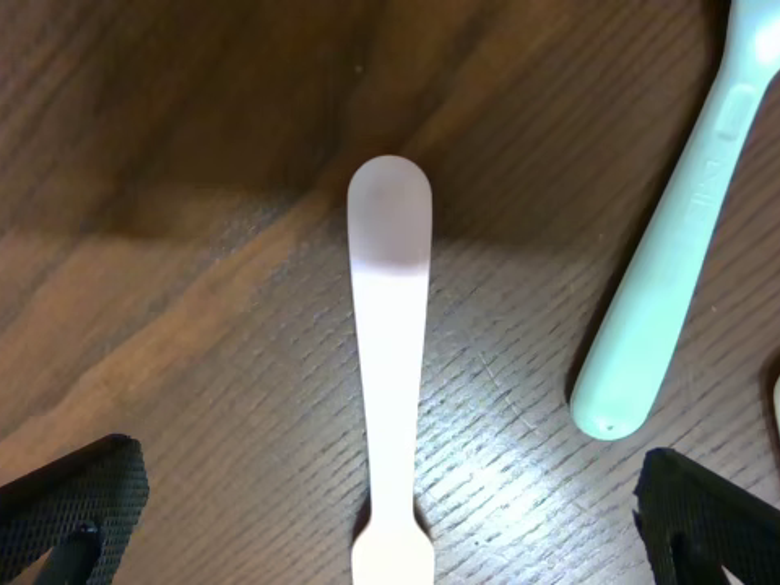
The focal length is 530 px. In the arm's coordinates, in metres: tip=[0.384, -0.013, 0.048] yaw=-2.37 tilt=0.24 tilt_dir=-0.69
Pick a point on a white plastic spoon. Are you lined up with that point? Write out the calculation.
White plastic spoon: pixel (389, 189)
Where the gripper would land: (392, 375)
Error right in the image ≈ -0.002 m
Error up in the image ≈ 0.052 m
Image right, in the arm's axes = (cos(yaw), sin(yaw)) = (cos(-2.37), sin(-2.37)) = (-0.717, -0.697)
Image up, in the arm's axes = (-sin(yaw), cos(yaw)) = (0.697, -0.717)
Move = error right × image right + error up × image up = -0.002 × (-0.717, -0.697) + 0.052 × (0.697, -0.717) = (0.038, -0.036) m
Goal = tip + move = (0.384, -0.013) + (0.038, -0.036) = (0.422, -0.049) m
Length of the move = √(0.038² + (-0.036)²) = 0.052 m
Lined up (within 0.02 m)? 0.052 ≥ 0.02, so no
